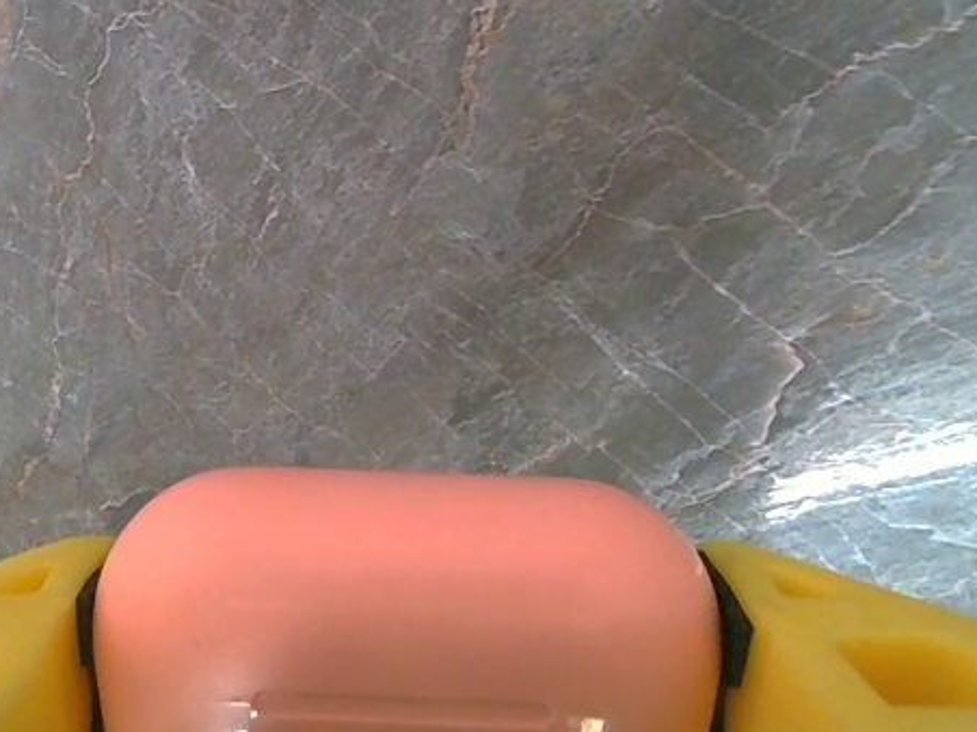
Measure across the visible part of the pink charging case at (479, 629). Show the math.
Real size ≈ 5.5 cm
Edge pixels: (96, 629), (716, 629)
Apparent size = 716 − 96 = 620 px
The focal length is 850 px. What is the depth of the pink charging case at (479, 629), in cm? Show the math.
Distance = focal length × real size / apparent size = 850 × 5.5 / 620 = 7.5 cm
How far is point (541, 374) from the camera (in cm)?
14.7
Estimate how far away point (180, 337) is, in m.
0.184
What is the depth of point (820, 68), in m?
0.109
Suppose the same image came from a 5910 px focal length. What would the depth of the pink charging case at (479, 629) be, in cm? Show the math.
Distance = focal length × real size / apparent size = 5910 × 5.5 / 620 = 52.4 cm
